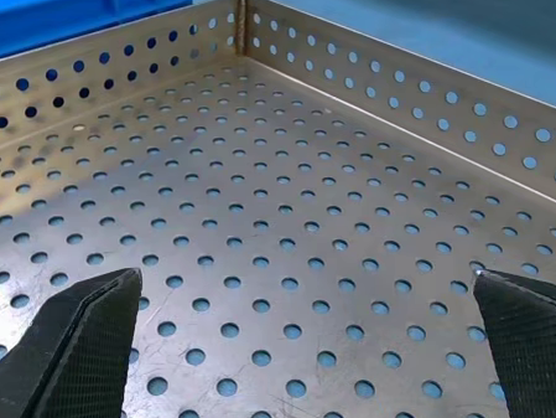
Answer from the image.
What is the depth value of the perforated floor at pixel (282, 223), in millimeters?
Its depth is about 206 millimeters.

How far off is the point at (76, 179) from whoever took this picture, in millimeters?
I'd say 219 millimeters.

Distance, the perforated floor at pixel (282, 223) to the point at (76, 179), in millimeters?
Best guess: 97 millimeters.

Along the viewing direction, how far away is the point at (499, 135), in millimeters?
240 millimeters or so.

Quick one: the point at (223, 89) nearer the lens than the point at (47, 101)?
no

Where along the depth axis is the point at (166, 55), counting from the camera, in millimeters?
It's about 286 millimeters away.

